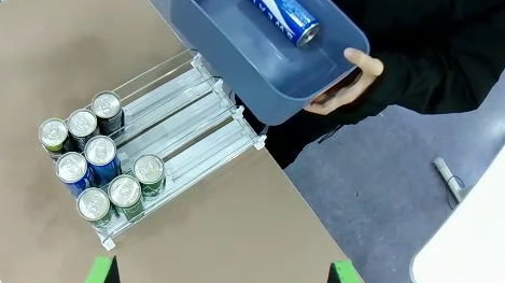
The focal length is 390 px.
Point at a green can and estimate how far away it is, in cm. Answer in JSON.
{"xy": [124, 188], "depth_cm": 59.5}
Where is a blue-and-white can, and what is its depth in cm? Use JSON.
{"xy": [292, 18], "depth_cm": 57.0}
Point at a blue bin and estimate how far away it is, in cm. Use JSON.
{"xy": [286, 80], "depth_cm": 60.1}
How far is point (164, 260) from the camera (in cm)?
70.5
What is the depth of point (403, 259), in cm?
174.1
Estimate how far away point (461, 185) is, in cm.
187.4
